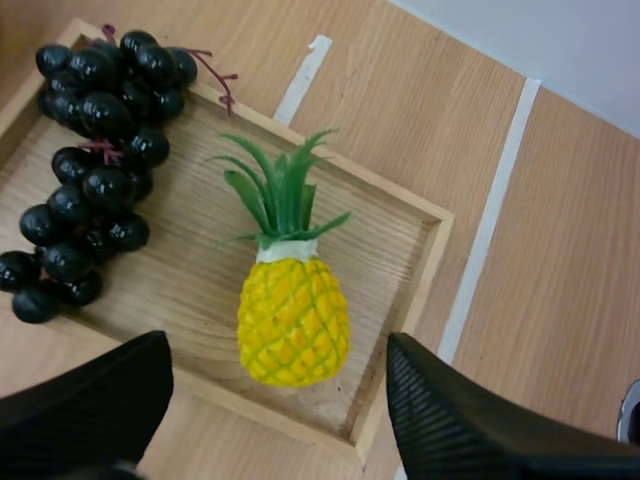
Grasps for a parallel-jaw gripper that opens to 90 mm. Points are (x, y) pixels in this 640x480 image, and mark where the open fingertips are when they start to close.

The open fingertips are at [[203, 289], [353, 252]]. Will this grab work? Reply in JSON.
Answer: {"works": true}

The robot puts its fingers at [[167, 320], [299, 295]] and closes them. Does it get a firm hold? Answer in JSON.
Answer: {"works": false, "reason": "finger_hits_object"}

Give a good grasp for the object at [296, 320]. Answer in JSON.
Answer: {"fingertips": [[228, 258], [356, 246]]}

